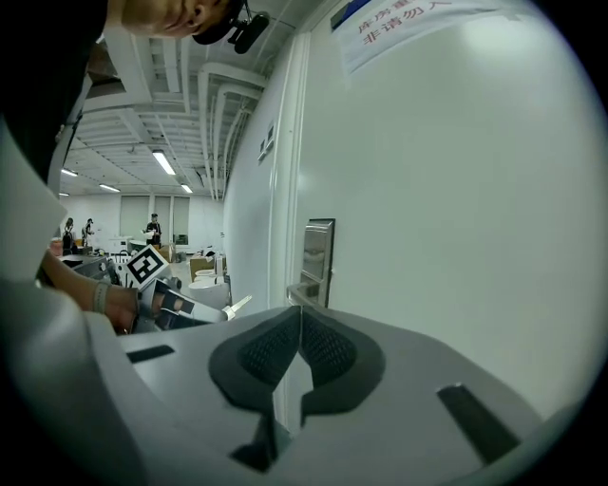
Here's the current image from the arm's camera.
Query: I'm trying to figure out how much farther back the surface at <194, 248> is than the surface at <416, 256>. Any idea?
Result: 3.17 m
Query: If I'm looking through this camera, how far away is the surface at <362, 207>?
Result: 0.18 m
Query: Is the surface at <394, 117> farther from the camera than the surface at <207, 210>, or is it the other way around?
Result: the surface at <207, 210>
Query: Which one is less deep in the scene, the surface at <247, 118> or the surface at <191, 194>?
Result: the surface at <247, 118>
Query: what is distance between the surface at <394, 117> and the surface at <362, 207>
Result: 0.13 m
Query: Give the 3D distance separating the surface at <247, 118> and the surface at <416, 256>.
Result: 1.95 m
